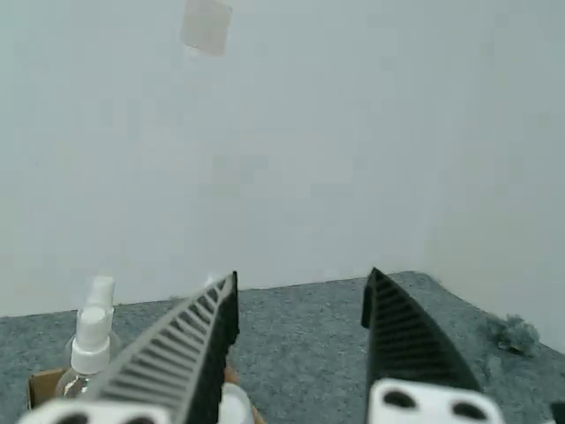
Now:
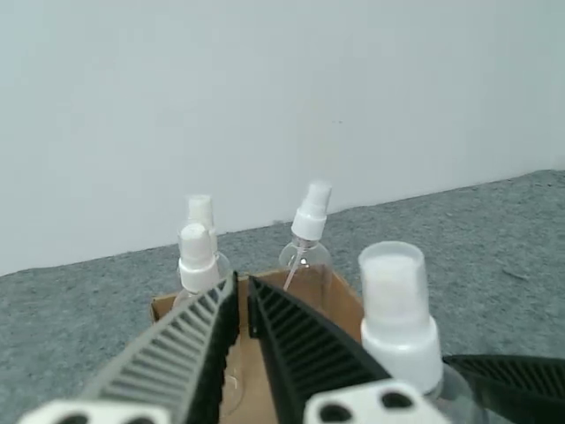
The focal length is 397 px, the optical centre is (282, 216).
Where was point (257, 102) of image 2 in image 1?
[169, 186]
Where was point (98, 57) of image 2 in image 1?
[17, 126]
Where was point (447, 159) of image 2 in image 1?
[331, 254]
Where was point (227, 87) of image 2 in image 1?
[142, 170]
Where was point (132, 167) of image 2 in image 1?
[30, 230]
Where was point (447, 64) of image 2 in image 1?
[335, 178]
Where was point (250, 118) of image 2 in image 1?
[160, 199]
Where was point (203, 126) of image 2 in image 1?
[112, 201]
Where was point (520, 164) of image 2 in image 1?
[389, 265]
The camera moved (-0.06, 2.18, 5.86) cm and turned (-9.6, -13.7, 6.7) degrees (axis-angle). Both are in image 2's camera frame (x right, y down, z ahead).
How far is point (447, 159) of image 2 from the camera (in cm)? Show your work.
Match in image 1: (331, 254)
Lens distortion: small
Corrected for the turn = (331, 254) rotated by (9.6, 13.7, -6.7) degrees = (433, 175)
Shift in y = 175 - 159 = 16 px
Pixels from centre = 175 - 216 = -41 px
Depth = (focal length * move down - pixels from centre * move ahead) / shift = (397 * 2.18 - (-41) * 5.86) / 16 = (865.46 - (-240.26)) / 16 = 1105.72 / 16 = 69.1 cm
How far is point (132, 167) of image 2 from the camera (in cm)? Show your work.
Match in image 1: (30, 230)
Lens distortion: small
Corrected for the turn = (30, 230) rotated by (9.6, 13.7, -6.7) degrees = (146, 186)
Shift in y = 186 - 167 = 19 px
Pixels from centre = 186 - 216 = -30 px
Depth = (focal length * move down - pixels from centre * move ahead) / shift = (397 * 2.18 - (-30) * 5.86) / 19 = (865.46 - (-175.8)) / 19 = 1041.26 / 19 = 54.8 cm
